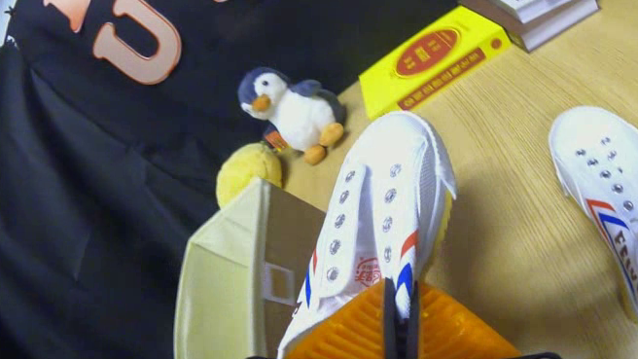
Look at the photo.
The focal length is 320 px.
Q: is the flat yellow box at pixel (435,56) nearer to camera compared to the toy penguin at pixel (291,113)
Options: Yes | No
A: Yes
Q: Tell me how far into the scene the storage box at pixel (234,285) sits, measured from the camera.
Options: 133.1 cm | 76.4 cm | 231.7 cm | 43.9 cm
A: 43.9 cm
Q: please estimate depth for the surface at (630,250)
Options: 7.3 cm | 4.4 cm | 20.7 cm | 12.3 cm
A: 12.3 cm
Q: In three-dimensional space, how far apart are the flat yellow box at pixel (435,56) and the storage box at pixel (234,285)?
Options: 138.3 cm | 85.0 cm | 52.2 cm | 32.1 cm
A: 52.2 cm
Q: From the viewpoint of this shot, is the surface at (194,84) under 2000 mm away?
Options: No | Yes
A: Yes
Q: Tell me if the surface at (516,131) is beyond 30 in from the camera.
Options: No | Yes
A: No
